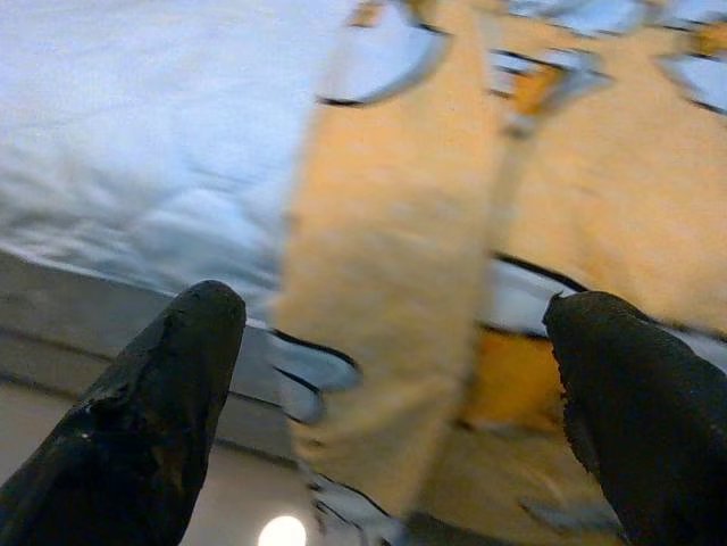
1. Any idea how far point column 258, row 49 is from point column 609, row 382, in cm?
47.4 cm
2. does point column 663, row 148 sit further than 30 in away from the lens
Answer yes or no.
no
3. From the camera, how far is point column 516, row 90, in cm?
36.7 cm
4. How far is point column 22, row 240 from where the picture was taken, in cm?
40.4 cm
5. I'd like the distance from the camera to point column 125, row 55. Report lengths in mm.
462 mm
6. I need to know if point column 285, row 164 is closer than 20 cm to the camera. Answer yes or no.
no
